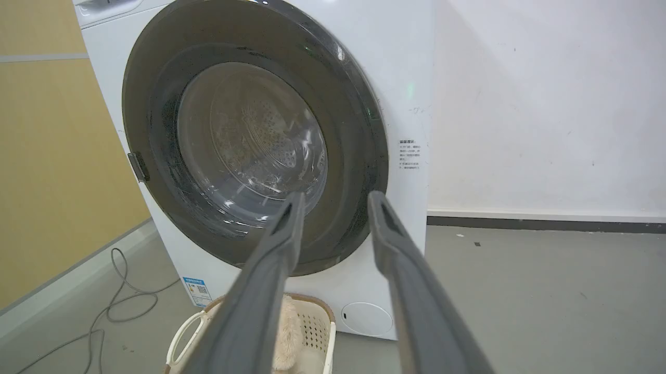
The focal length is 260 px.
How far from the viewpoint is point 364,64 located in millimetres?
346

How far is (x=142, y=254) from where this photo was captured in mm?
1046

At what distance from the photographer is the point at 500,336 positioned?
1.895 ft

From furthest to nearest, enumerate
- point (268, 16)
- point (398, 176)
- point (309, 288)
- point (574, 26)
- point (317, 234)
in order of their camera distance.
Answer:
point (574, 26), point (309, 288), point (317, 234), point (398, 176), point (268, 16)

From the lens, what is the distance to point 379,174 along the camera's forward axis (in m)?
0.360

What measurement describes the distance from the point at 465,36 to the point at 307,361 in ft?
3.026

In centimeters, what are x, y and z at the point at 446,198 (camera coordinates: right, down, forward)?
(41.7, 4.1, 91.6)

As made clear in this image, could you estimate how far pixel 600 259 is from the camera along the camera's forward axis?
2.399 ft

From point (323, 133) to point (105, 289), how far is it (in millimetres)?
1028

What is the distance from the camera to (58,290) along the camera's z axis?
83.6 cm

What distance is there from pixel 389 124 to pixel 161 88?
15.24 inches

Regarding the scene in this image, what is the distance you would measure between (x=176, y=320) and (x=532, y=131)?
1.202 m

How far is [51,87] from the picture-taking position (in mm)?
772

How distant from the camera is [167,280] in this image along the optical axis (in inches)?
34.63

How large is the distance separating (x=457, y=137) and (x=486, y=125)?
0.301 ft

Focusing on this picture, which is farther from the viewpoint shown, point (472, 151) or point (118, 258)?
point (118, 258)

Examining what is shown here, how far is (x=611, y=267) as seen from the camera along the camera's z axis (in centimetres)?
70.0

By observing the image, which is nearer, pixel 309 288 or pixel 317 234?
pixel 317 234

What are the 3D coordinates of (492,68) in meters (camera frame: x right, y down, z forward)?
(0.470, -0.344, 0.722)

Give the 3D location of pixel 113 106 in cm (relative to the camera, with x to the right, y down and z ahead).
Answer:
(-42.4, -15.8, 48.1)

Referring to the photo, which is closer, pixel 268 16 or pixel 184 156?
pixel 268 16

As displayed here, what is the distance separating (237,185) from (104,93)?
0.304 metres

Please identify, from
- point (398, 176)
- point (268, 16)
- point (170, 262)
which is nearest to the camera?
point (268, 16)
